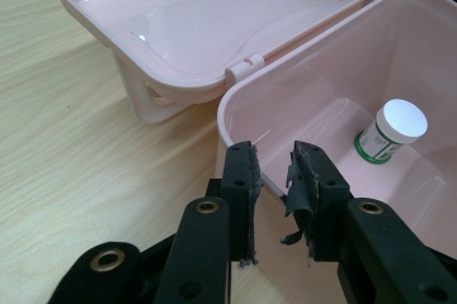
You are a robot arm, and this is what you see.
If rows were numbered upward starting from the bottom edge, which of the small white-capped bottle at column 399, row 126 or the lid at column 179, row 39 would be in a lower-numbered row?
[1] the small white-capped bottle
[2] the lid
1

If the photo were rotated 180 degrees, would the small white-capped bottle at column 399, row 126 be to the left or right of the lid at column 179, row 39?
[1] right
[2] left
2

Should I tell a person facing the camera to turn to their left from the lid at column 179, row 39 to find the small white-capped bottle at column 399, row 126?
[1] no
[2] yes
2

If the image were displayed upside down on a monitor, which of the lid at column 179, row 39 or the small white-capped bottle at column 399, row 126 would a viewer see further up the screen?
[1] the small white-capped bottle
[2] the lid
1

